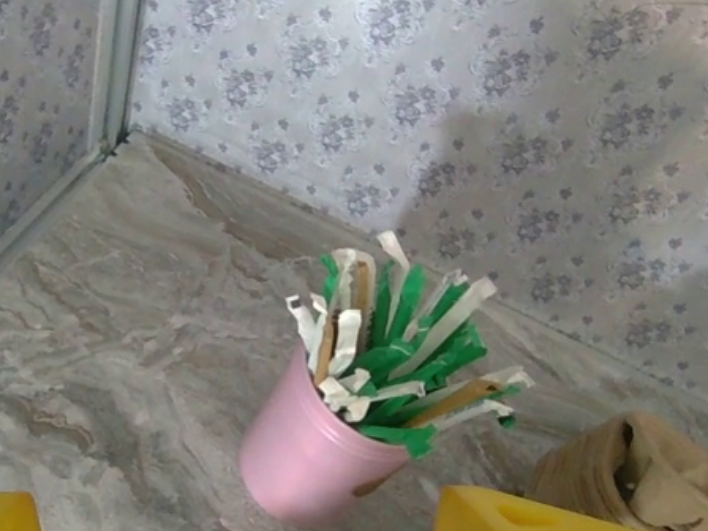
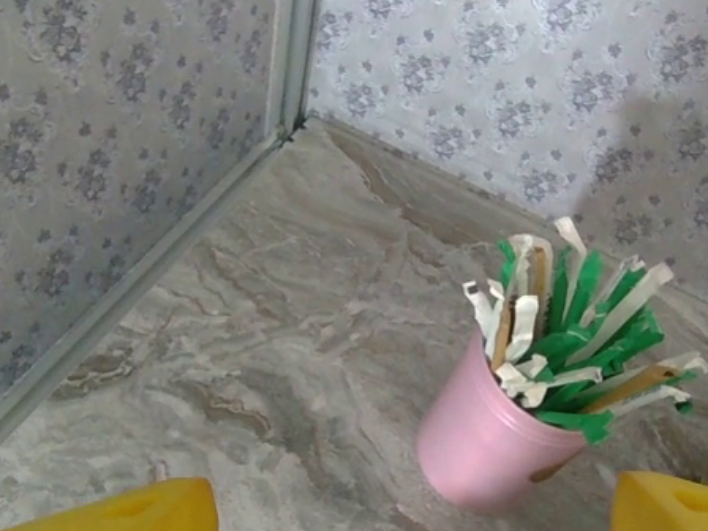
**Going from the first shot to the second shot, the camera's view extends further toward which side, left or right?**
left

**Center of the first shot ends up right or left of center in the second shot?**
right

